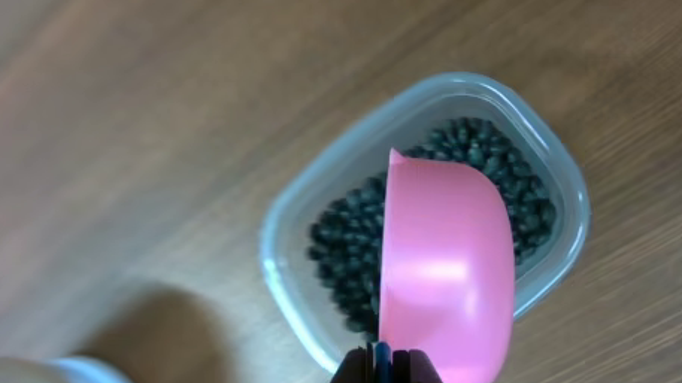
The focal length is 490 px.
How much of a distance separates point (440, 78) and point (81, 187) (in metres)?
0.324

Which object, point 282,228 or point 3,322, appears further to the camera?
point 3,322

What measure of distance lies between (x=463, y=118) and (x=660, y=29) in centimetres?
12.7

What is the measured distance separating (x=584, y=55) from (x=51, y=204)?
42.7 cm

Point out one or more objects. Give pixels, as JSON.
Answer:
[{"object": "pink scoop", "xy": [442, 271]}, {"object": "clear tub", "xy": [543, 130]}]

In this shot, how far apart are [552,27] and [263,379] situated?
30.1 cm

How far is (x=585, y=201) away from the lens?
0.211 m

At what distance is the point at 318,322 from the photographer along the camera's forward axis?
0.259m

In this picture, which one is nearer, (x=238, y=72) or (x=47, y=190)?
(x=238, y=72)

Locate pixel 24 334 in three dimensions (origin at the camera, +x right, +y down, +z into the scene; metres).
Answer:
(-0.264, 0.121, 0.431)

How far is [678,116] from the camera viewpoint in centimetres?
25.5

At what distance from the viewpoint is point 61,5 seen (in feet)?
1.453

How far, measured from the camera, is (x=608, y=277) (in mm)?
263

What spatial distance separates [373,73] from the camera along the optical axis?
0.328 meters

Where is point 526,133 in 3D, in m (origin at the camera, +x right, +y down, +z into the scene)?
(0.088, -0.028, 0.222)

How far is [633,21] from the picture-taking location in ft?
0.879

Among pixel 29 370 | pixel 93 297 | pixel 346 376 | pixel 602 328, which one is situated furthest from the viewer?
pixel 93 297

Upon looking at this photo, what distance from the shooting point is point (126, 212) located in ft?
1.311
